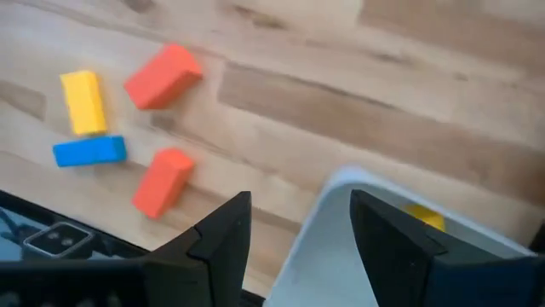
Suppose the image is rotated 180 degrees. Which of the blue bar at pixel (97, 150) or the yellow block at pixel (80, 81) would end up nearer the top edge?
the blue bar

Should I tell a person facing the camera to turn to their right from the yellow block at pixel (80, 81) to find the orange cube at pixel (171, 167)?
no

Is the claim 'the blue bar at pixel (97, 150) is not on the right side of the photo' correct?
yes

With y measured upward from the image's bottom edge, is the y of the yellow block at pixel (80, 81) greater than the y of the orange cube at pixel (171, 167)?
yes

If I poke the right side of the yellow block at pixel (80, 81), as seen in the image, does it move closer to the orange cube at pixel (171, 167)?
no

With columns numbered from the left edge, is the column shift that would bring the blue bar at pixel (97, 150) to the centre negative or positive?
positive

